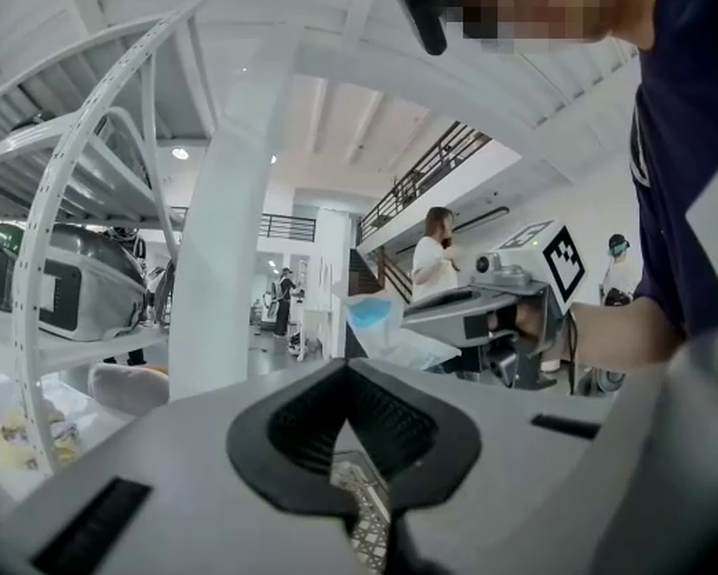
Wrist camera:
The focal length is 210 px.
Question: how far away is the point at column 476, row 219 from the camera in this shot
In meters, please.
Answer: 3.2 m

Question: Given the crumpled white bag at column 371, row 315 and the point at column 321, row 109, return the one closer to the camera.
Answer: the crumpled white bag at column 371, row 315

Question: Could you estimate how far the point at column 385, row 142 is from the camera? In meters, please.
Answer: 4.8 m

Question: depth from camera for the point at column 456, row 236
In meters, please.
Answer: 4.0 m

